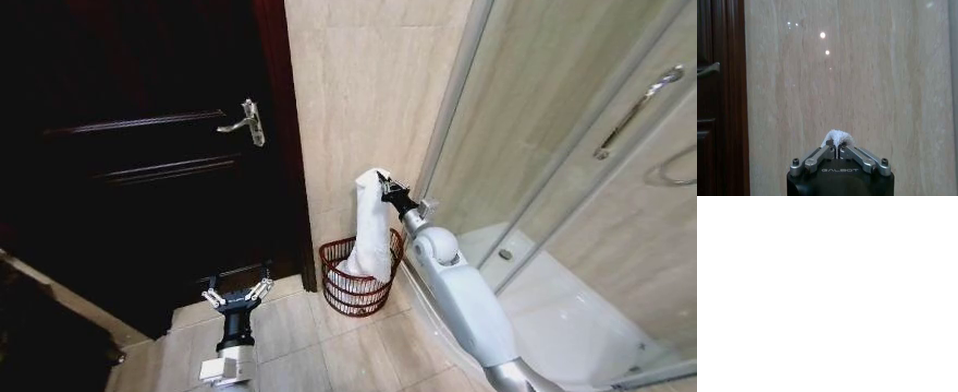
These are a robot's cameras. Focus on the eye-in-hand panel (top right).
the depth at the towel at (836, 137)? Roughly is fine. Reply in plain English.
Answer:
It's about 18 cm away.
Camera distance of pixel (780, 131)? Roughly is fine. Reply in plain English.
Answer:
I'd say 32 cm.
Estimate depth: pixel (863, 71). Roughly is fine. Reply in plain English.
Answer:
That's 31 cm.
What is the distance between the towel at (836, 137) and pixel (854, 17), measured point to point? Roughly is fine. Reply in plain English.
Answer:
It's about 23 cm.
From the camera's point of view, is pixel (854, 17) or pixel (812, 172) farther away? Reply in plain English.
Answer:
Farther: pixel (854, 17)
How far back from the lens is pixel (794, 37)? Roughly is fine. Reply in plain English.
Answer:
32 cm, roughly.
